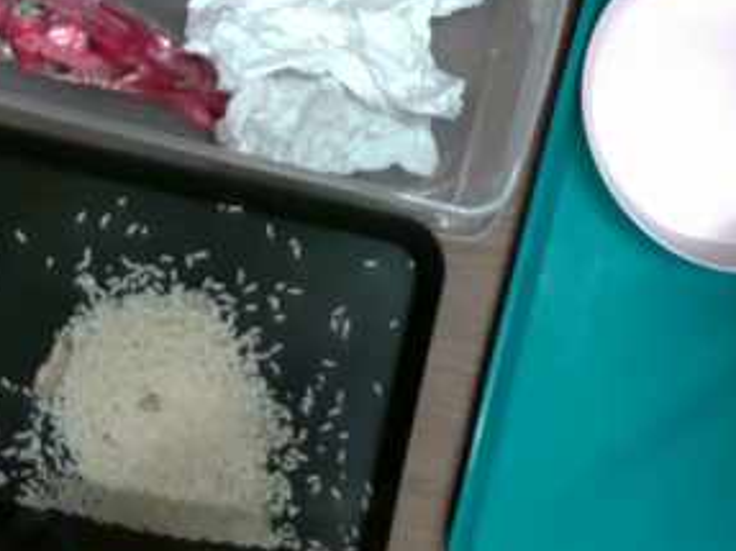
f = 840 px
What distance separates pixel (311, 293) from the camera, in centimeters? No need to be exact.
Answer: Its depth is about 44 cm.
Report the depth value at pixel (470, 378). I need it in centimeters. No need to be exact.
Answer: Looks like 45 cm.
Depth reading at pixel (432, 201), in centimeters? No need to be exact.
Answer: It's roughly 40 cm from the lens.
At what distance from the camera does pixel (209, 375) appear, in centimeters? No need to be exact.
Answer: I'd say 44 cm.
Pixel (106, 11) is how far from the camera, in centimeters? No need to be exact.
Answer: It's about 42 cm away.
Camera distance of pixel (403, 142), in centimeters? No need to be exact.
Answer: Its depth is about 43 cm.
Guess how far pixel (560, 242) is from the lens. I need it in centimeters. No need to be exact.
Answer: It's about 45 cm away.
